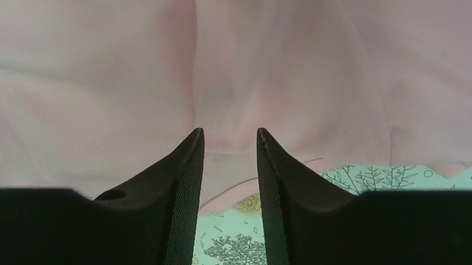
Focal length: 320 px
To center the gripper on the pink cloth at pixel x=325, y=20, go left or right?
Right.
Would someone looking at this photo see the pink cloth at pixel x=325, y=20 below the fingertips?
No.
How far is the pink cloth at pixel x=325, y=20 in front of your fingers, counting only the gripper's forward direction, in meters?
Around 0.069 m.
